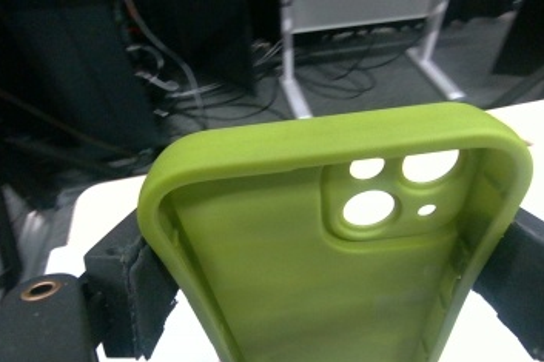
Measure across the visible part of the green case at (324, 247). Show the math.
Actual size ≈ 7.5 cm
Edge pixels: (165, 265), (507, 227)
Apparent size = √((507 - 165)² + (265 - 227)²) = 344 px
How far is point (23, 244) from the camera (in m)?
1.090
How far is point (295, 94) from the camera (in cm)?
159.9
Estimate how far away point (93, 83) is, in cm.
112.1
